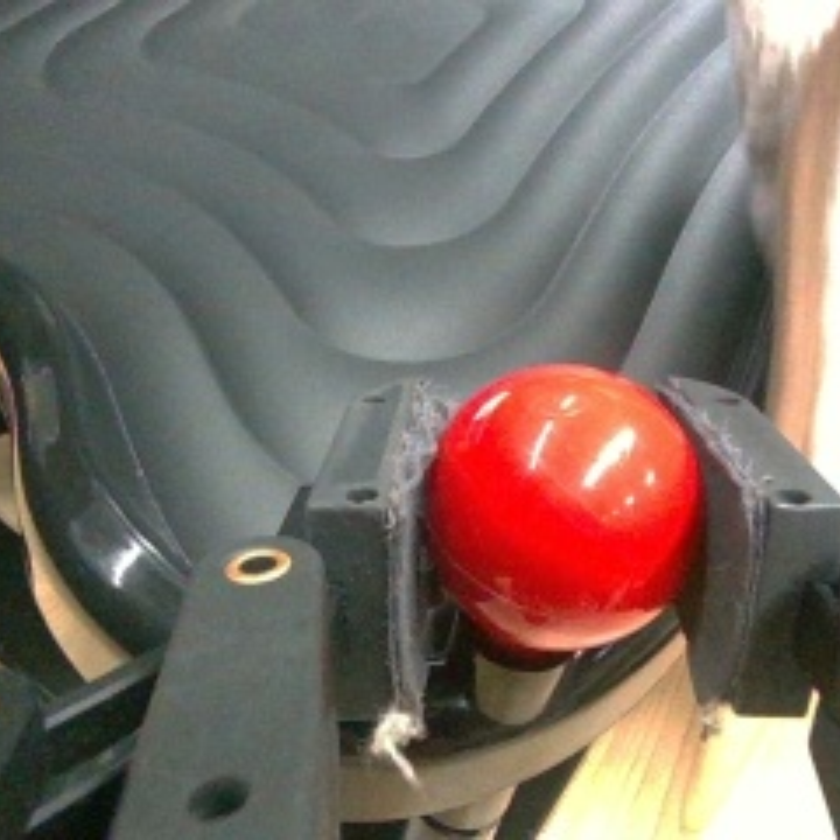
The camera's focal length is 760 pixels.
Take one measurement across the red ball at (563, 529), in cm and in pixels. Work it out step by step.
True size ~ 3.4 cm
Edges: (563, 365), (563, 652)
Apparent size = 652 - 365 = 287 px
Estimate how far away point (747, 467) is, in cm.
8.3
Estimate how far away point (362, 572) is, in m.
0.08
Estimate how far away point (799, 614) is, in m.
0.08
